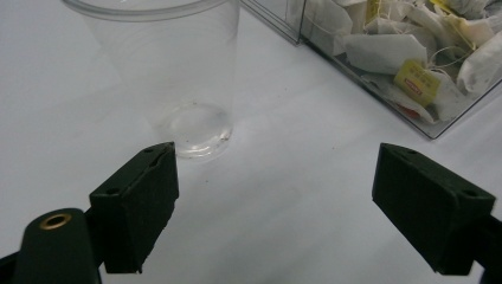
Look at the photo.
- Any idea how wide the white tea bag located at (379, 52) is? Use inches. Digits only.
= 1.0
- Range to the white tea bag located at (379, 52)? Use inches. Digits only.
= 6.7
